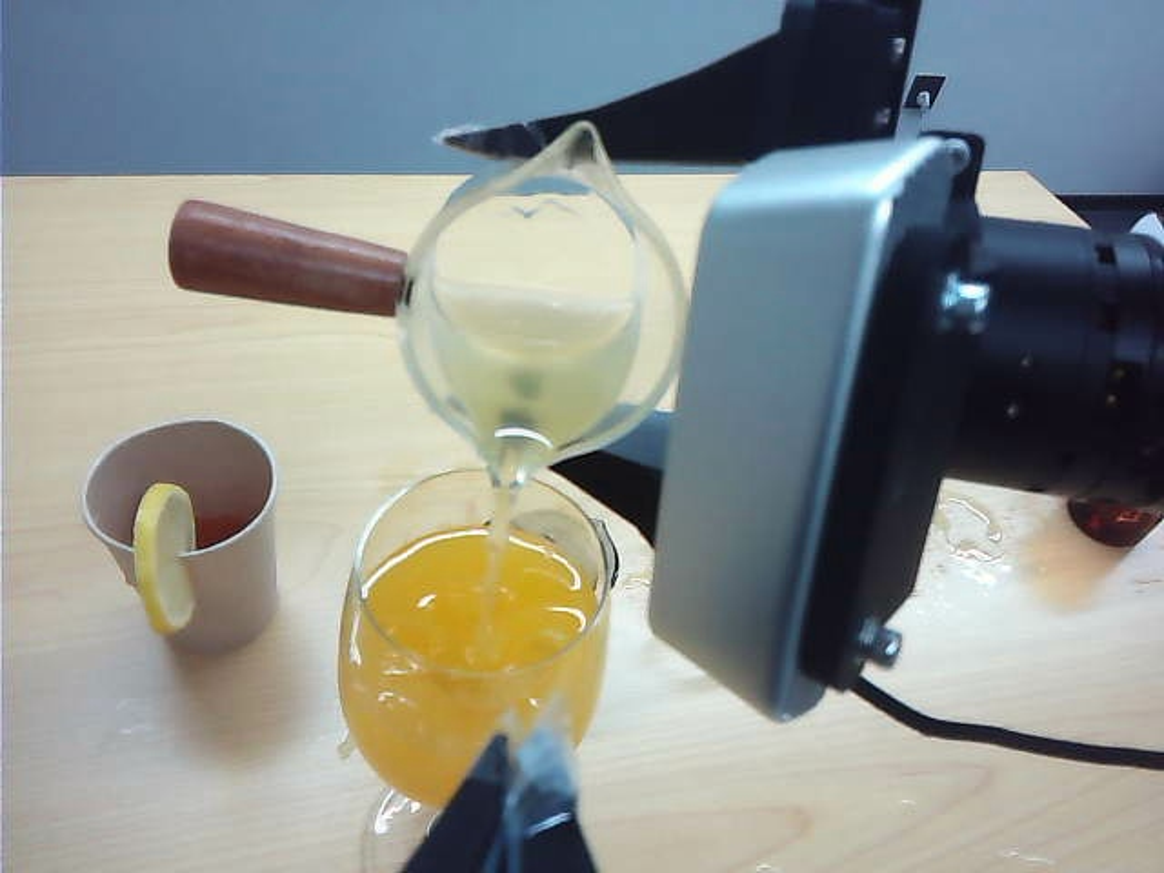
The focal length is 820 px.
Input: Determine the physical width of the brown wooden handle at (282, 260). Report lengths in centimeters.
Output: Roughly 1.6 cm.
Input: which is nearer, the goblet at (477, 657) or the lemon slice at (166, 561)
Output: It looks like the goblet is nearer.
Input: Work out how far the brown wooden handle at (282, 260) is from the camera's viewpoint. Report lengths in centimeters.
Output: 16.8 cm from the camera.
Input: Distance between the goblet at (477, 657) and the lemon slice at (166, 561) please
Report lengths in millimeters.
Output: The distance is about 154 mm.
